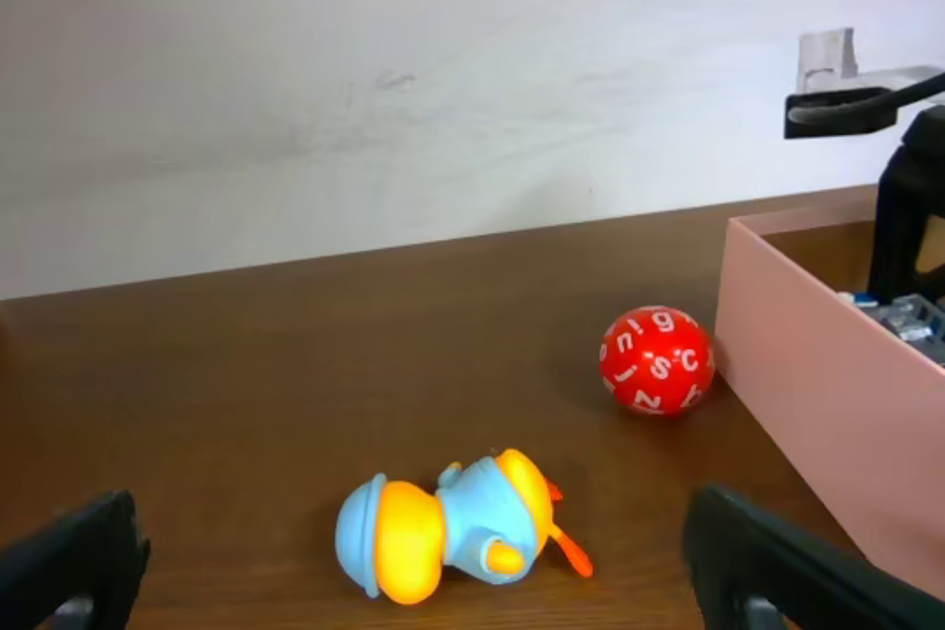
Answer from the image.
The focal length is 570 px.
Q: If the camera rolled a half turn around its lens axis, which side of the image would the red numbered ball be on, right or left? Format: JSON
A: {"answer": "left"}
Q: In a mirror-image copy of the picture, is the red numbered ball farther left than the duck toy? Format: JSON
A: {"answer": "yes"}
